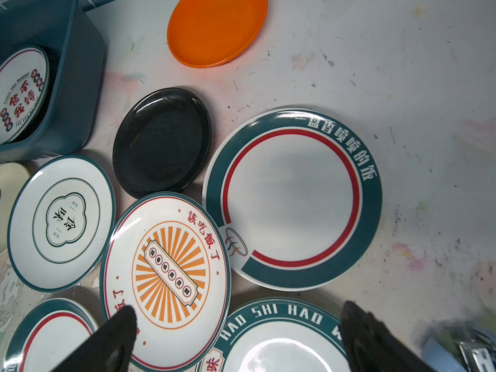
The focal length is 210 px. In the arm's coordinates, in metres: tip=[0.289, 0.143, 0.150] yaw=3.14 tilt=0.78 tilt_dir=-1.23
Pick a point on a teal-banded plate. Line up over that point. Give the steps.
Teal-banded plate: pixel (293, 197)
Going straight down, the gripper lands at: (271, 280)
Offset right in the image ≈ 0.026 m
Offset up in the image ≈ 0.081 m
Image right, in the arm's axes = (cos(yaw), sin(yaw)) = (cos(3.14), sin(3.14)) = (-1.000, 0.002)
Image up, in the arm's axes = (-sin(yaw), cos(yaw)) = (-0.002, -1.000)
Move = offset right × image right + offset up × image up = 0.026 × (-1.000, 0.002) + 0.081 × (-0.002, -1.000) = (-0.026, -0.081) m
New position = tip + move = (0.289, 0.143) + (-0.026, -0.081) = (0.263, 0.062) m
Length of the move = √((-0.026)² + (-0.081)²) = 0.085 m
Lined up already (within 0.02 m)? 0.085 ≥ 0.02, so no
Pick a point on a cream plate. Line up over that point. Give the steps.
Cream plate: pixel (165, 273)
Going straight down, the gripper lands at: (271, 280)
Offset right in the image ≈ -0.125 m
Offset up in the image ≈ 0.004 m
Image right, in the arm's axes = (cos(yaw), sin(yaw)) = (cos(3.14), sin(3.14)) = (-1.000, 0.002)
Image up, in the arm's axes = (-sin(yaw), cos(yaw)) = (-0.002, -1.000)
Move = offset right × image right + offset up × image up = -0.125 × (-1.000, 0.002) + 0.004 × (-0.002, -1.000) = (0.125, -0.004) m
New position = tip + move = (0.289, 0.143) + (0.125, -0.004) = (0.414, 0.139) m
Length of the move = √(0.125² + (-0.004)²) = 0.125 m
Lined up already (within 0.02 m)? 0.125 ≥ 0.02, so no
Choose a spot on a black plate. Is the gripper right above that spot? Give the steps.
Black plate: pixel (162, 141)
Going straight down, the gripper lands at: (271, 280)
Offset right in the image ≈ -0.143 m
Offset up in the image ≈ 0.167 m
Image right, in the arm's axes = (cos(yaw), sin(yaw)) = (cos(3.14), sin(3.14)) = (-1.000, 0.002)
Image up, in the arm's axes = (-sin(yaw), cos(yaw)) = (-0.002, -1.000)
Move = offset right × image right + offset up × image up = -0.143 × (-1.000, 0.002) + 0.167 × (-0.002, -1.000) = (0.143, -0.167) m
New position = tip + move = (0.289, 0.143) + (0.143, -0.167) = (0.432, -0.024) m
Length of the move = √(0.143² + (-0.167)²) = 0.220 m
Lined up (within 0.02 m)? 0.220 ≥ 0.02, so no
